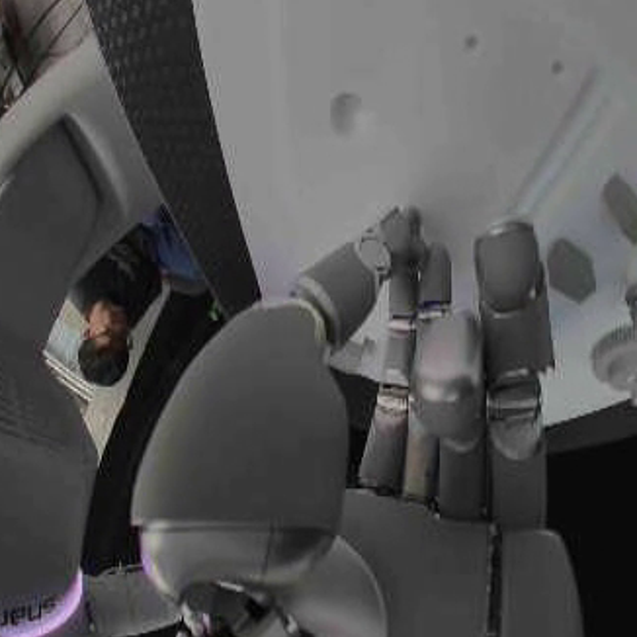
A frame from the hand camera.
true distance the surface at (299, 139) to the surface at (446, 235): 8.8 cm
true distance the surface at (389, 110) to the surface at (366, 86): 1.3 cm
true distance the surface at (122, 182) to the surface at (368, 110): 29.2 cm
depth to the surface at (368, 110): 10.2 cm
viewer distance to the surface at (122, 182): 24.9 cm
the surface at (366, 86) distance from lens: 9.4 cm
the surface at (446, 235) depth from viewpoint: 13.2 cm
